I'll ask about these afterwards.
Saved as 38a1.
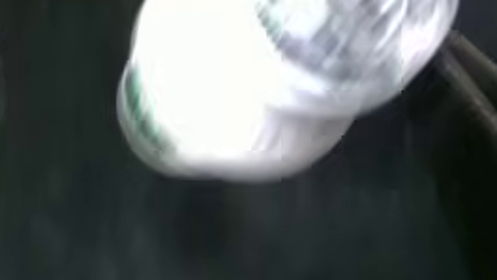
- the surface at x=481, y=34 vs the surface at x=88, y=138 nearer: the surface at x=88, y=138
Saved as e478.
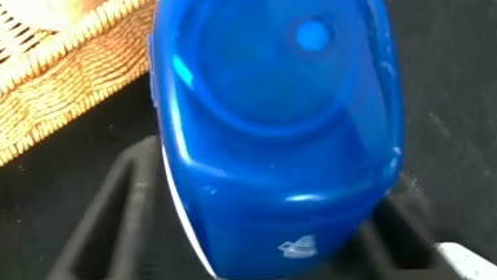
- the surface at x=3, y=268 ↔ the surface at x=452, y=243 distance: 219 mm
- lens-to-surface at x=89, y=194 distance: 202 mm
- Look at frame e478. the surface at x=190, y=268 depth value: 198 mm
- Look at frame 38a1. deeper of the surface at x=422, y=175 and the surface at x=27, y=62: the surface at x=422, y=175
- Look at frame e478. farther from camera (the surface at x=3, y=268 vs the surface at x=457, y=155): the surface at x=457, y=155
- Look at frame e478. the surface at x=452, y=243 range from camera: 211 mm
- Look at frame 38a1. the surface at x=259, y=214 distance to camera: 224 mm
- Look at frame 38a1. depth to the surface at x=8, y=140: 203 mm
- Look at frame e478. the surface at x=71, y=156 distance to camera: 204 mm
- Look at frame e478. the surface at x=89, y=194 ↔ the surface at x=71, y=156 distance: 22 mm
